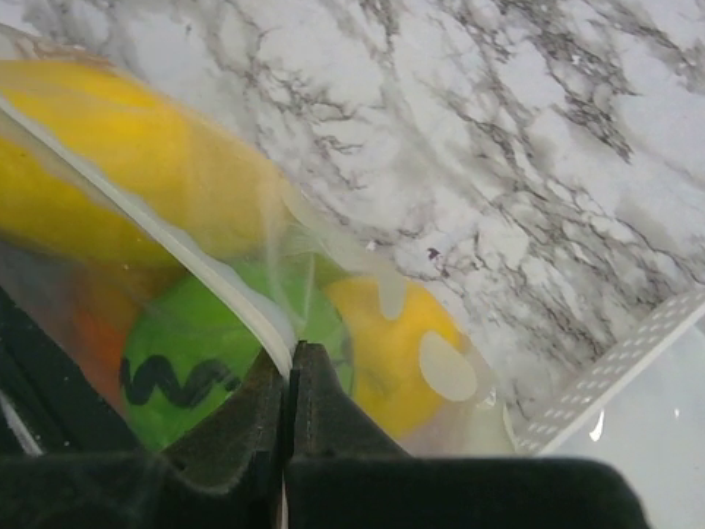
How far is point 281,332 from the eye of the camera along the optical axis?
0.425ft

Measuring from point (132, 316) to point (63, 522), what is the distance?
0.490ft

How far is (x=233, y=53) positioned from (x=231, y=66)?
0.01m

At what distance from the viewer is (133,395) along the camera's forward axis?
17.5 centimetres

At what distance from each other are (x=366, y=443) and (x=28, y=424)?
38.4 cm

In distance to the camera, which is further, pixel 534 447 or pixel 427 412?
pixel 534 447

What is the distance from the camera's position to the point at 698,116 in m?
0.47

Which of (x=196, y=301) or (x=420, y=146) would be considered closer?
(x=196, y=301)

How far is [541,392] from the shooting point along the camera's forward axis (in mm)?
414

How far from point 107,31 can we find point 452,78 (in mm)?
270

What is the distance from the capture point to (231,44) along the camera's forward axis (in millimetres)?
442

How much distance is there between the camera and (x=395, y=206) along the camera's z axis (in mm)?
430

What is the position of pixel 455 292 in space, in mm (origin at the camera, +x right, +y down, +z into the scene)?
(75, 21, 422)

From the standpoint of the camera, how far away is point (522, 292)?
427 millimetres

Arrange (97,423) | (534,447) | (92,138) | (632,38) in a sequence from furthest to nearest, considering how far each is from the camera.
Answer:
(632,38)
(97,423)
(534,447)
(92,138)

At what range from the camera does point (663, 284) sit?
43.7 cm

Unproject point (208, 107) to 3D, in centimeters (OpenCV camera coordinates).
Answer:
(-10.9, -11.9, 43.2)

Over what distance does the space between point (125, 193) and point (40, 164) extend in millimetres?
21

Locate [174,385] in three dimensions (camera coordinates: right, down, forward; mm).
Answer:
(-52, 36, 166)

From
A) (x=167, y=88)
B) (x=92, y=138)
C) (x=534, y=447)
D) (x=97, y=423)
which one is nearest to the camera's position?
(x=92, y=138)

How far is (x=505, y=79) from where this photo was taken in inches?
17.95

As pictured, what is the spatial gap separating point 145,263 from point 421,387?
10.2 cm
